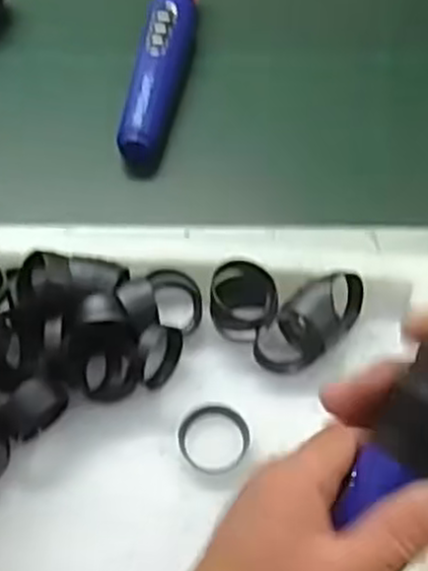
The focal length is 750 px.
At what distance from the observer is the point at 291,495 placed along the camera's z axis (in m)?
0.270

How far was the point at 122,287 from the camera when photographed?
1.570ft

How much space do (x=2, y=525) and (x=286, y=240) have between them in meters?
0.286

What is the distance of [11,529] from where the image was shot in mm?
433

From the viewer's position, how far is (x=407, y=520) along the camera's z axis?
10.32 inches

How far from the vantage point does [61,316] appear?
1.531 feet

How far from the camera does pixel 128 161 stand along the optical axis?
60.9 centimetres

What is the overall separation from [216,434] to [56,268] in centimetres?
14.2

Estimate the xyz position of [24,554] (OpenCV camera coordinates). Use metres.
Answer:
(-0.114, 0.160, 0.425)

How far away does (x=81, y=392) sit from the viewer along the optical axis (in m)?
0.479

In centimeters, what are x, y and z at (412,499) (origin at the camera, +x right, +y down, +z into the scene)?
(7.3, 7.8, 26.4)

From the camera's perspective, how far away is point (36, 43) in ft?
2.307

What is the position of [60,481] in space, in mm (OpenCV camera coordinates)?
(-95, 122, 450)

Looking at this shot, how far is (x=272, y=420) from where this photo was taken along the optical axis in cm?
46.5
